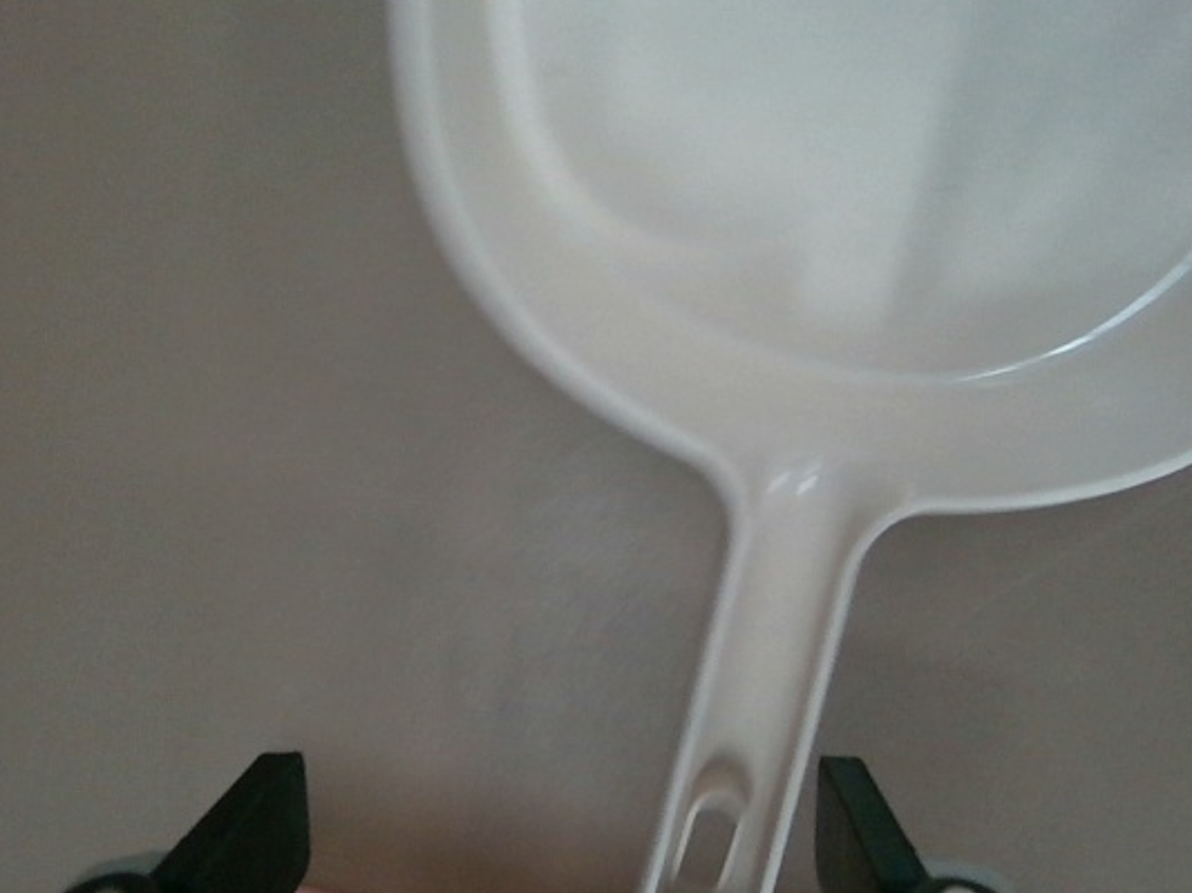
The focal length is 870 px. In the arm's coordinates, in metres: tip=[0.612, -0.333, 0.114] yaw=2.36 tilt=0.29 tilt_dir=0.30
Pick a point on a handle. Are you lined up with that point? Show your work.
Handle: at (806, 527)
Spot straight below the gripper: (635, 551)
Error right in the picture ≈ 0.052 m
Error up in the picture ≈ 0.013 m
Picture right, in the arm's axes = (cos(yaw), sin(yaw)) = (cos(2.36), sin(2.36)) = (-0.710, 0.704)
Picture up, in the arm's axes = (-sin(yaw), cos(yaw)) = (-0.704, -0.710)
Move = error right * picture right + error up * picture up = 0.052 * (-0.710, 0.704) + 0.013 * (-0.704, -0.710) = (-0.046, 0.027) m
Target = tip + move = (0.612, -0.333) + (-0.046, 0.027) = (0.566, -0.306) m
Distance to move = sqrt((-0.046)^2 + 0.027^2) = 0.053 m
Lined up (within 0.02 m)? 0.053 >= 0.02, so no
